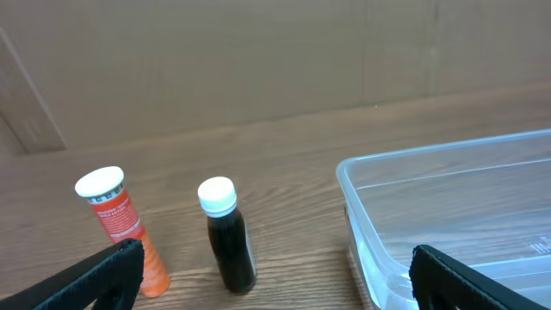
The orange tube at pixel x=116, y=219 lies at roughly 22cm from the camera.
Of the surface at x=8, y=110 and the surface at x=367, y=287, the lower depth value goes to the surface at x=367, y=287.
The surface at x=510, y=96 has a depth from the camera of 57cm.
The surface at x=205, y=73 is at a depth of 56cm.
A straight line from the orange tube at pixel x=116, y=219 to the surface at x=322, y=90 would be 48cm long.
